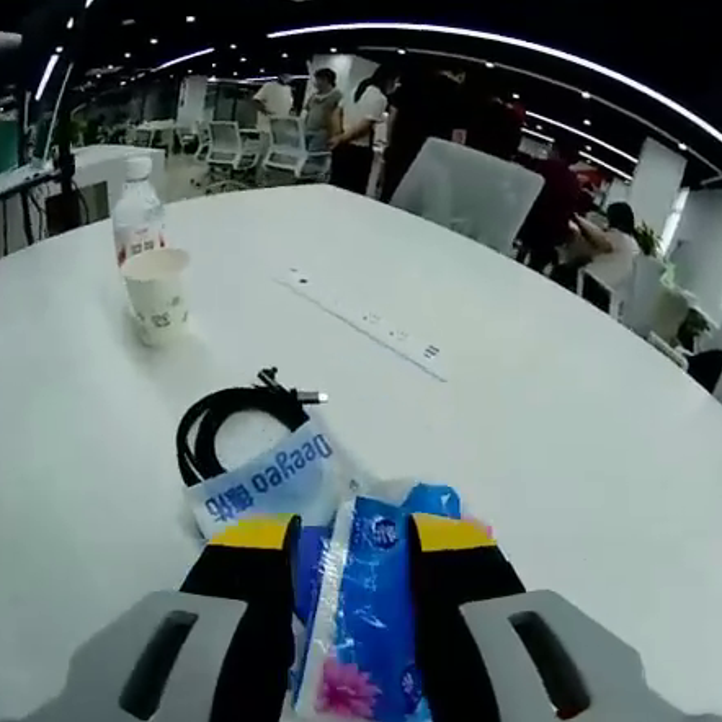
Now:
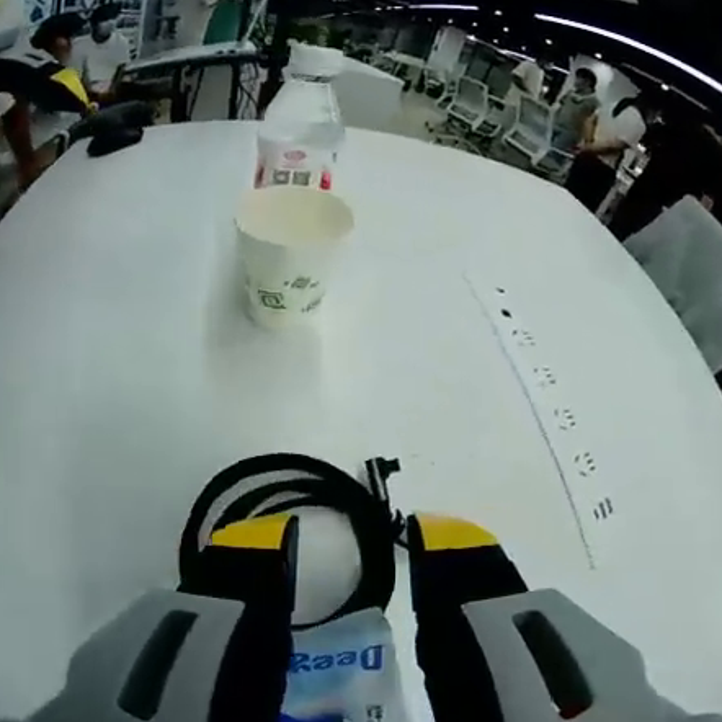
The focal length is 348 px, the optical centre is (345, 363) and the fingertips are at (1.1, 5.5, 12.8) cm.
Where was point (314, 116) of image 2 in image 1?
[146, 205]
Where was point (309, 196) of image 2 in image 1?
[157, 253]
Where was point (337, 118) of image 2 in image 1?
[159, 202]
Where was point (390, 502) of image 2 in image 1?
[282, 387]
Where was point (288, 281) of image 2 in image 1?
[169, 302]
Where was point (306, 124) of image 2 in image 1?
[143, 211]
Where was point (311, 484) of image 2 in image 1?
[236, 399]
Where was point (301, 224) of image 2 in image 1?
[163, 265]
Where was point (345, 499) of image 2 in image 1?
[260, 400]
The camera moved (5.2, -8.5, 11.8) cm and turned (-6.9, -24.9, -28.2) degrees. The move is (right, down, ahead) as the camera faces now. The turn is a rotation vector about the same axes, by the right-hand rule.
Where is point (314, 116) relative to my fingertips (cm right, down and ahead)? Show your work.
Match in image 1: (146, 205)
Lens distortion: too large to triangulate
Estimated depth ≈ 17.7 cm
Right of the camera ≈ -1.9 cm
Down from the camera ≈ -15.4 cm
From the fingertips = (right, down, depth) − fingertips = (-1.9, -15.4, 17.7) − (1.1, 5.5, 12.8) = (-3.0, -20.9, 4.9) cm
Between the fingers? no
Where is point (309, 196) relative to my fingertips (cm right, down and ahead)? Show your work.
Match in image 1: (157, 253)
Lens distortion: too large to triangulate
Estimated depth ≈ 20.8 cm
Right of the camera ≈ -2.3 cm
Down from the camera ≈ -10.9 cm
From the fingertips = (right, down, depth) − fingertips = (-2.3, -10.9, 20.8) − (1.1, 5.5, 12.8) = (-3.4, -16.4, 8.0) cm
Between the fingers? no
